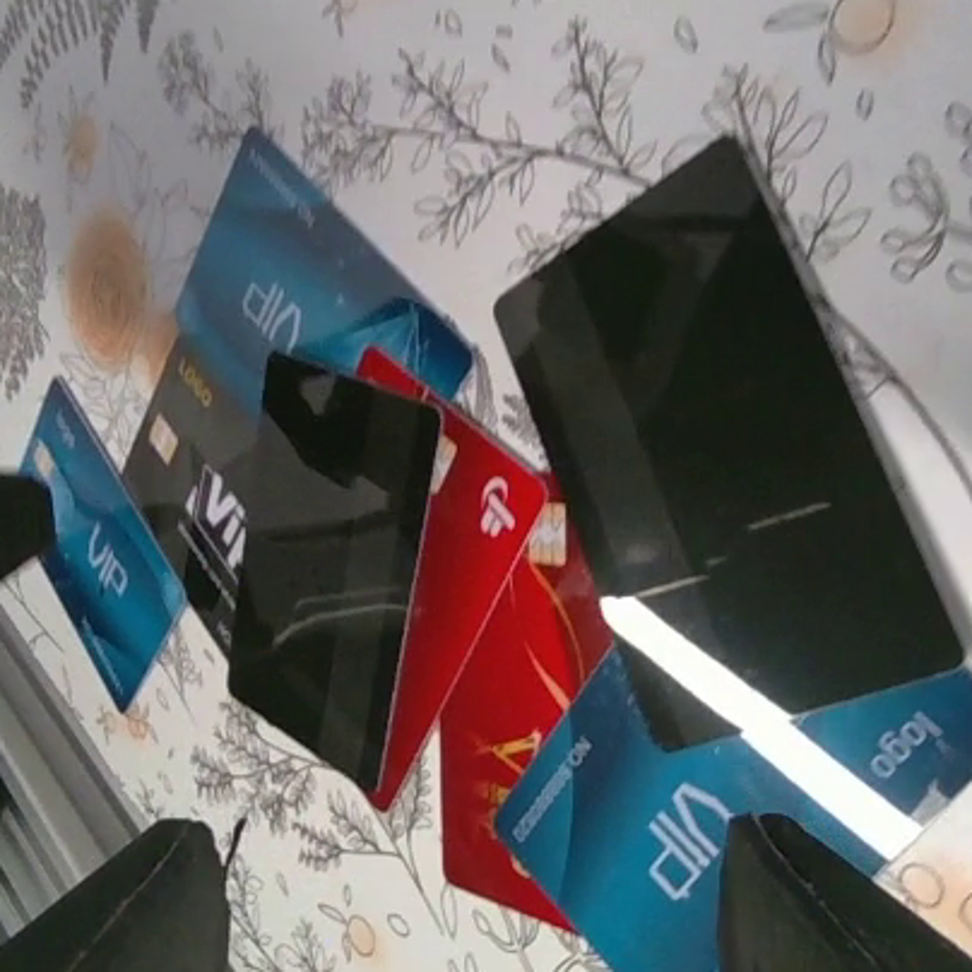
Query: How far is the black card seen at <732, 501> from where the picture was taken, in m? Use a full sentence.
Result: The black card seen at <732, 501> appears at a camera distance of 0.16 metres.
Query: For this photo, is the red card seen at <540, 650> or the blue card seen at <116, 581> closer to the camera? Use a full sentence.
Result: Of the red card seen at <540, 650> and the blue card seen at <116, 581>, the shallower in depth is the red card.
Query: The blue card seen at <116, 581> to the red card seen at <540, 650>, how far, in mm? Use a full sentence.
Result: The distance from the blue card seen at <116, 581> to the red card seen at <540, 650> is 148 millimetres.
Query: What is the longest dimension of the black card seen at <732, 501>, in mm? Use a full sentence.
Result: The real-world length of the black card seen at <732, 501> comes to approximately 84 millimetres.
